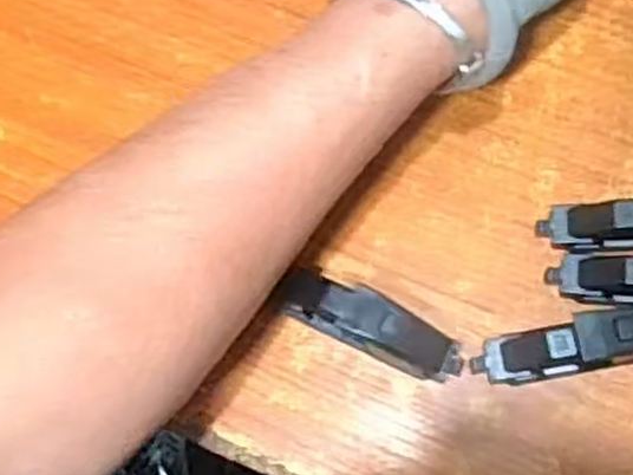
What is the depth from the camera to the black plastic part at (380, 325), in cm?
33.1
